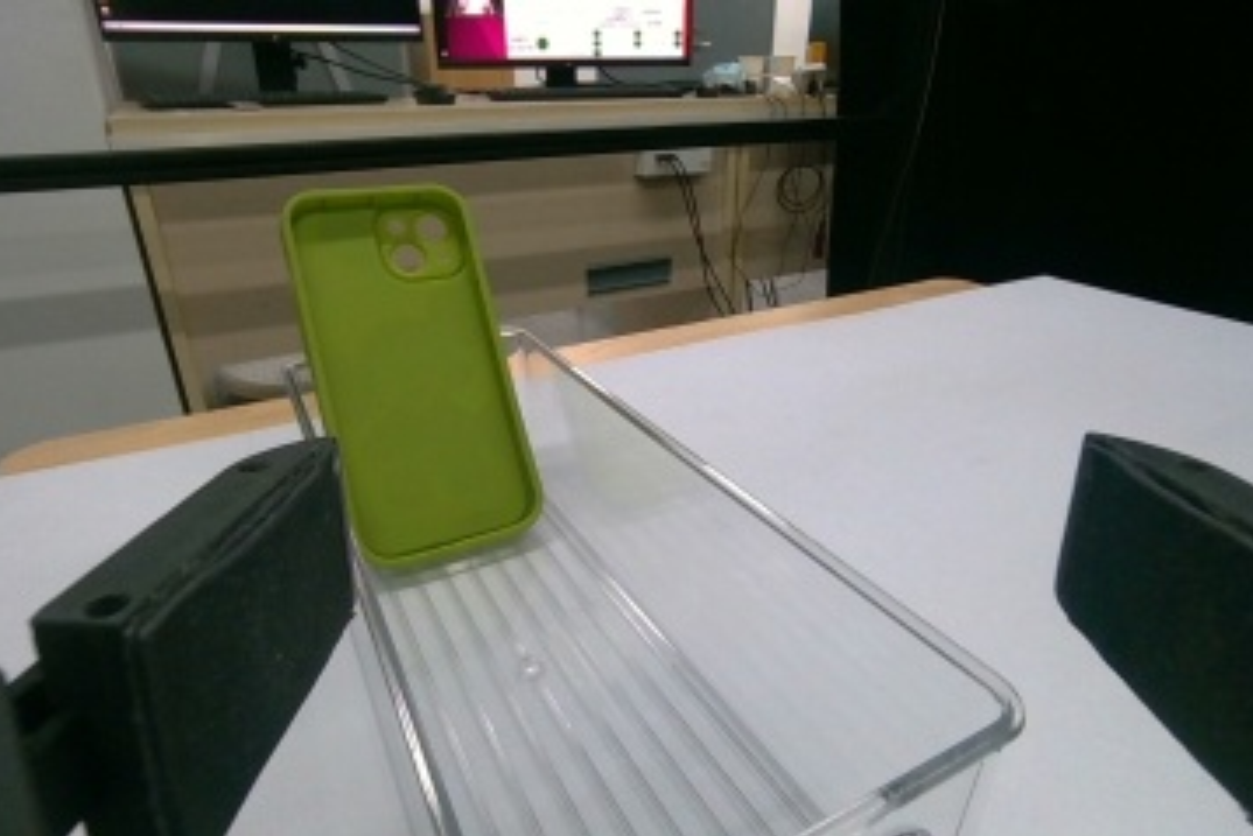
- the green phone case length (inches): 6.1
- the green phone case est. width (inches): 2.9
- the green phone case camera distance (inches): 12.1
